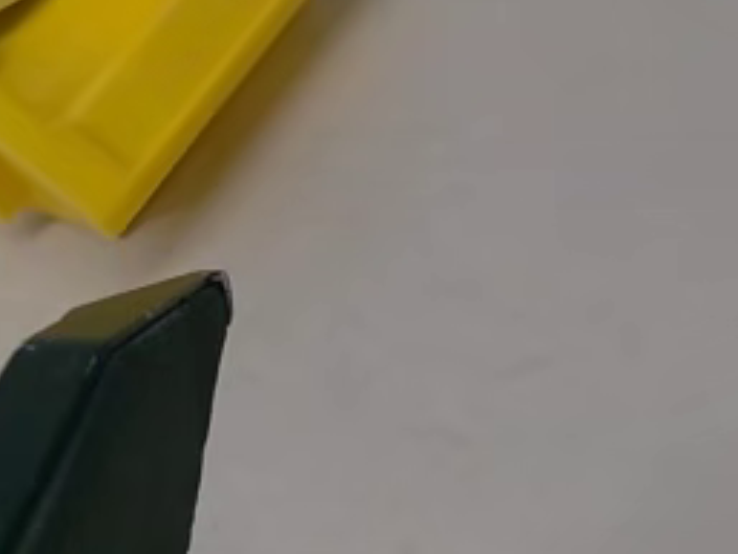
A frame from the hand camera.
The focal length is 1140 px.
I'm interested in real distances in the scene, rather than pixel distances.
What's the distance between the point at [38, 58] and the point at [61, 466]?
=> 318mm
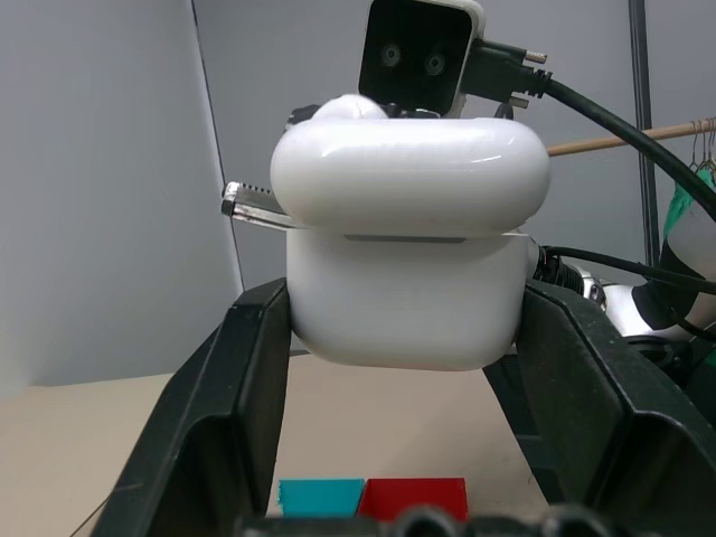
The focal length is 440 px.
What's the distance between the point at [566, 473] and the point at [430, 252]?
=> 44mm
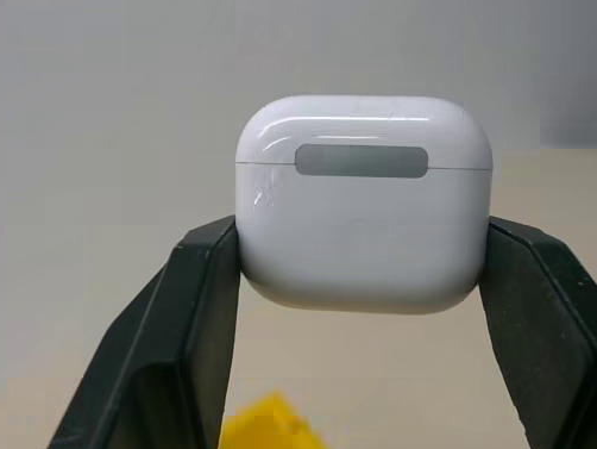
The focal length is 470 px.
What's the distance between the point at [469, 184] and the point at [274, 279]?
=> 41mm
